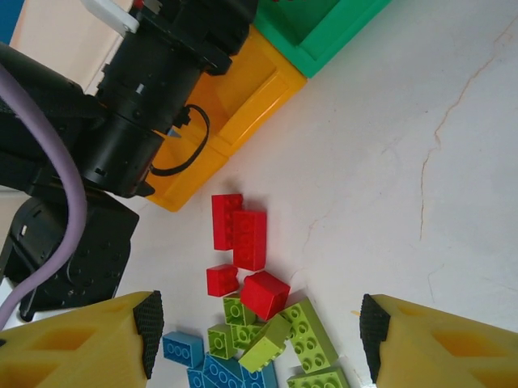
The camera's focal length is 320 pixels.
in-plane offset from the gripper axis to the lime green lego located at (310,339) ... right: 5 centimeters; down: 19 centimeters
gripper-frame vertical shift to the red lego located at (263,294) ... down: 17 centimeters
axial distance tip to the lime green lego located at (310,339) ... 14 centimeters
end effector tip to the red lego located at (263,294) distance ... 24 centimeters
